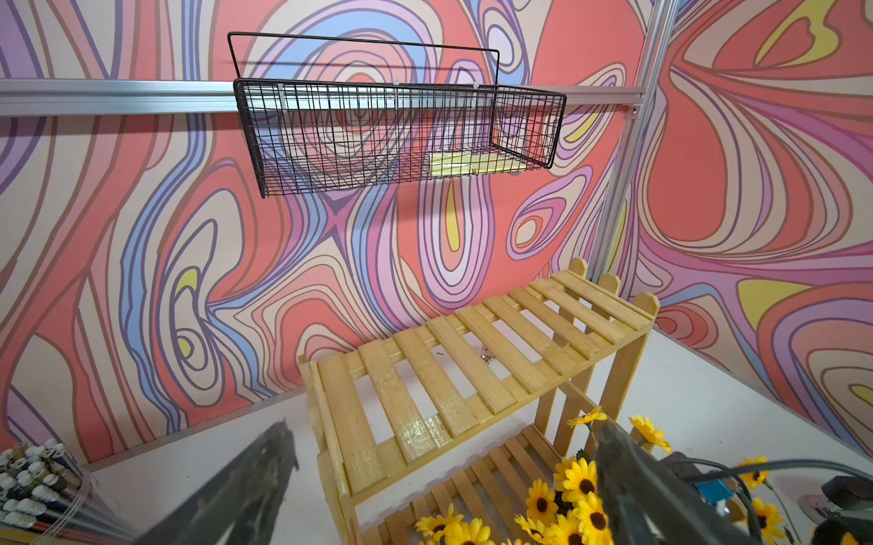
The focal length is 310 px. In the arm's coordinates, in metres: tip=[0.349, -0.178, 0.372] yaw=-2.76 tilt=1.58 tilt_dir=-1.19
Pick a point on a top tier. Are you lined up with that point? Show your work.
Top tier: pixel (374, 466)
Going straight down, the gripper lands: below the picture
Gap right in the picture ~ -0.034 m
Gap up in the picture ~ 0.042 m
Picture right, in the arm's axes = (cos(yaw), sin(yaw)) = (cos(-2.76), sin(-2.76)) = (-0.928, -0.372)
Picture up, in the arm's axes = (-sin(yaw), cos(yaw)) = (0.372, -0.928)
Move = gap right * picture right + gap up * picture up = -0.034 * (-0.928, -0.372) + 0.042 * (0.372, -0.928) = (0.047, -0.026) m
Goal = tip + move = (0.349, -0.178) + (0.047, -0.026) = (0.396, -0.204) m
Length of the move = sqrt(0.047**2 + (-0.026)**2) = 0.054 m
Lined up (within 0.02 m)? 0.054 >= 0.02, so no
